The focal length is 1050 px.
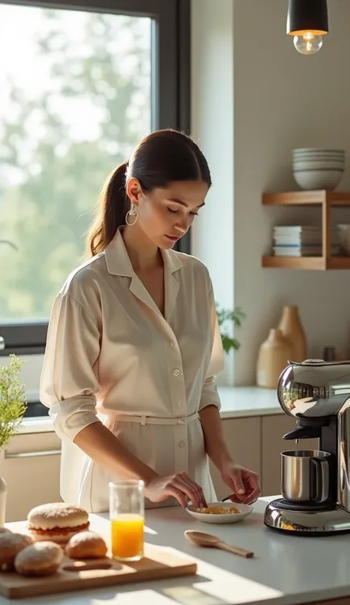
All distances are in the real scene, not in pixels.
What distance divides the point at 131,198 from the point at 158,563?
92 cm

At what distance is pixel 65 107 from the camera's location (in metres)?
3.89

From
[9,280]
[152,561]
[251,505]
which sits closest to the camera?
[152,561]

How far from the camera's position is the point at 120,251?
2.36 metres

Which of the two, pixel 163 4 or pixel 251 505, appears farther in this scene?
pixel 163 4

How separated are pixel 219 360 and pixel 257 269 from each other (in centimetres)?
144

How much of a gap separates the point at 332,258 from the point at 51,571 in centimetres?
232

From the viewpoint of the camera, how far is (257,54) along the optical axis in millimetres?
3911

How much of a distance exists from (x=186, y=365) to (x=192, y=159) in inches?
18.3

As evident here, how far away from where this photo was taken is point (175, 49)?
161 inches

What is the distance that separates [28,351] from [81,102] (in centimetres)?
95

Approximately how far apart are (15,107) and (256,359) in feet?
4.28

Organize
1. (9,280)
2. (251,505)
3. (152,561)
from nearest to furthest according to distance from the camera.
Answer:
(152,561) → (251,505) → (9,280)

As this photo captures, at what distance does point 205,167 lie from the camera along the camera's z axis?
232cm

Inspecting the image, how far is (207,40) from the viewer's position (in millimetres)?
4015

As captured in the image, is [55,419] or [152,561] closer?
[152,561]

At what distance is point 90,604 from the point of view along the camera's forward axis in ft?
5.16

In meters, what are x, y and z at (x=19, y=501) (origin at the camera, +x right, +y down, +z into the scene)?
(-0.47, 0.60, 3.18)

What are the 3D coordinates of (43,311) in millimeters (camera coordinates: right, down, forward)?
(-489, 35, 3907)

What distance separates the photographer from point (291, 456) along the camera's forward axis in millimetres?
2012

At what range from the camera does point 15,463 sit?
3176mm

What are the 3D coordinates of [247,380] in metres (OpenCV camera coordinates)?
(0.28, 0.30, 4.00)
